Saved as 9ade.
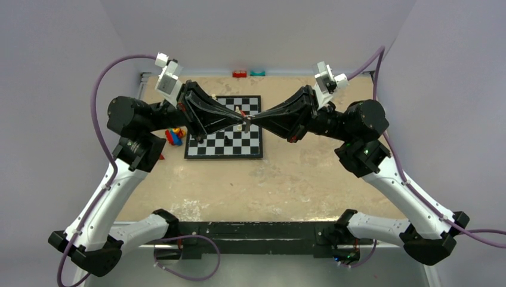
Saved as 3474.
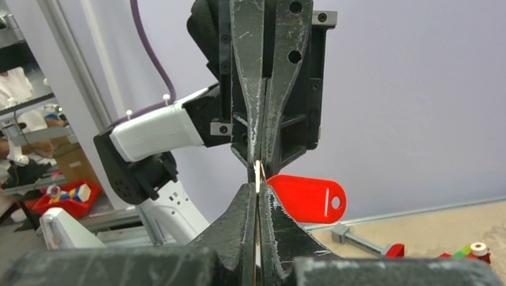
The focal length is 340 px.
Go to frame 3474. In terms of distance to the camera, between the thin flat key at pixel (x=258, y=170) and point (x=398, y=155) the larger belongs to point (x=398, y=155).
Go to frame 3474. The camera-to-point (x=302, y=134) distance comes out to 234mm.
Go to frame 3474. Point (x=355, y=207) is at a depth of 879mm.
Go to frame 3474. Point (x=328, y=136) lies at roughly 801mm from the camera.
